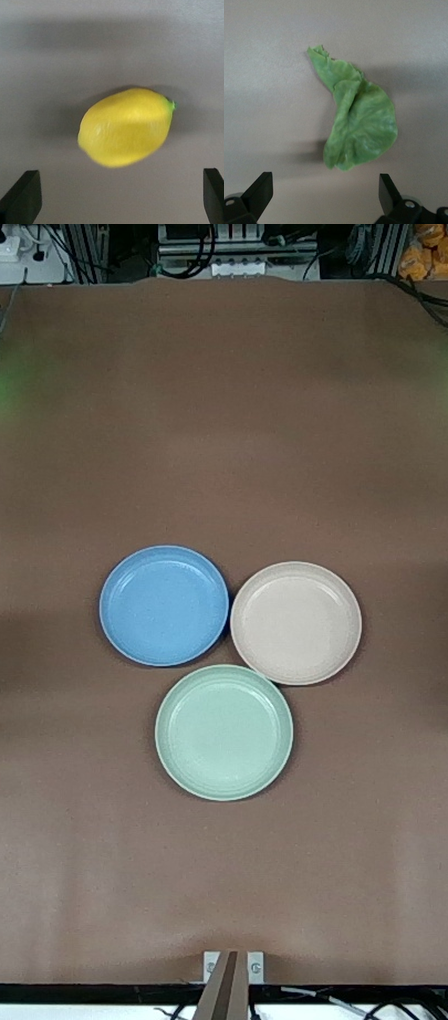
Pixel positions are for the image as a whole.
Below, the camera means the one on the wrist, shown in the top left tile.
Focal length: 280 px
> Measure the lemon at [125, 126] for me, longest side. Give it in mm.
98
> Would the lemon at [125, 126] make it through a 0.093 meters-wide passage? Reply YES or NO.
YES
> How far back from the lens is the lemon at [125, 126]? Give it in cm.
23.5
